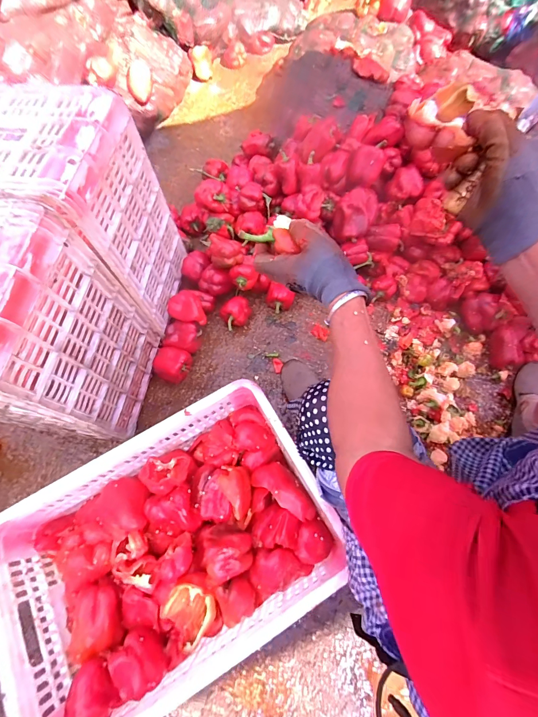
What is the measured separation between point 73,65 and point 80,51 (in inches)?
2.52

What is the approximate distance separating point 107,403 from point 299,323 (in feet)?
1.80

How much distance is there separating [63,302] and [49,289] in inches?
1.33

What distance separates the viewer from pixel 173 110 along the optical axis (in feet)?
4.64

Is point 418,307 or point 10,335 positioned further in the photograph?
point 418,307

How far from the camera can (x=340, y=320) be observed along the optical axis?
381mm

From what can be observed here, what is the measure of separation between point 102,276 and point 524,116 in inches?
26.39

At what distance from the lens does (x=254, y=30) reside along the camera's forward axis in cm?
149.6

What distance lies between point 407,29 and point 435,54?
0.14 m

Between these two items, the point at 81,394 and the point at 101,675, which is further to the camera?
the point at 81,394

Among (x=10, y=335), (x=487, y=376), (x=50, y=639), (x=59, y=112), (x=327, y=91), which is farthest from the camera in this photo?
(x=327, y=91)

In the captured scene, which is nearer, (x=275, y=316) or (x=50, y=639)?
(x=50, y=639)

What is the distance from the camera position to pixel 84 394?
65.7 cm

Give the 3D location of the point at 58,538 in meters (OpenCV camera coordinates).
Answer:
(-0.390, 0.333, 0.619)

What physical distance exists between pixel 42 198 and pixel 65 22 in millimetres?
1109

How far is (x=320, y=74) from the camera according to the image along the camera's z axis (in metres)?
1.09

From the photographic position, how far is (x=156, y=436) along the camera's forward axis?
24.06 inches

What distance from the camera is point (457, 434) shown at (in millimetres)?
812

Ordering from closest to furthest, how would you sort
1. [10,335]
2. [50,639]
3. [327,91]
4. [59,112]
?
[10,335] → [50,639] → [59,112] → [327,91]

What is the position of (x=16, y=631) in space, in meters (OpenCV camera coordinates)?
(-0.382, 0.413, 0.506)

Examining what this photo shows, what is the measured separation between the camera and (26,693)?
0.47m

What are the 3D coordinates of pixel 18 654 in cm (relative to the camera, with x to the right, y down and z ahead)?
(-36.9, 43.6, 49.1)

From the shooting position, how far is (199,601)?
0.55 metres
